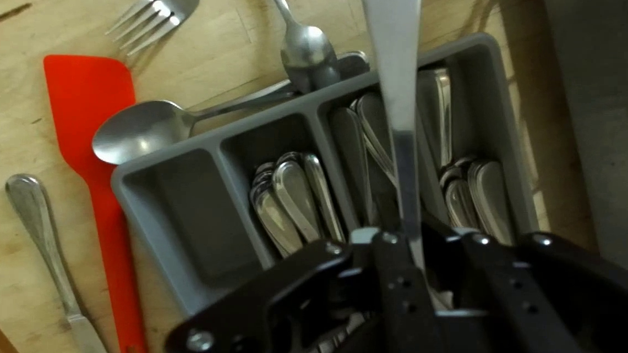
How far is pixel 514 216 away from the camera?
287 millimetres

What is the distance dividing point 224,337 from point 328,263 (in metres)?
0.036

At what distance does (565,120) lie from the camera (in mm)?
302

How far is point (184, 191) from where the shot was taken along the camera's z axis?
0.957 ft

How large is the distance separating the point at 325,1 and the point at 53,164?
22.3cm

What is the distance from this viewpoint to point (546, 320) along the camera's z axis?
0.272 feet

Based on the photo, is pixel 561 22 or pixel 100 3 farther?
pixel 100 3

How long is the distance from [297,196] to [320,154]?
0.031m

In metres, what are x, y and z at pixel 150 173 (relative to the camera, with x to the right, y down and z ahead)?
(-0.112, -0.002, 0.278)

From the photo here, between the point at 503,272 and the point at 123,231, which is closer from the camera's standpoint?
the point at 503,272

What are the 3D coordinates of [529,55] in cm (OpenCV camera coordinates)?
(15.4, -8.7, 28.7)

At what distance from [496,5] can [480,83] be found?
0.198ft

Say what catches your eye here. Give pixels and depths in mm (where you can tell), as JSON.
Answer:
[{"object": "grey cutlery tray", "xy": [202, 216], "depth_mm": 298}, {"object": "long metal utensil", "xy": [392, 51]}]

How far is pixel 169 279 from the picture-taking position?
0.267 meters

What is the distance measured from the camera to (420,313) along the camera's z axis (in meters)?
0.086

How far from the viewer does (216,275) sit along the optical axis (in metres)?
0.309

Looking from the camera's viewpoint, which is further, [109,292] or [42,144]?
[109,292]

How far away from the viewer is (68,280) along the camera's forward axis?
31.7cm
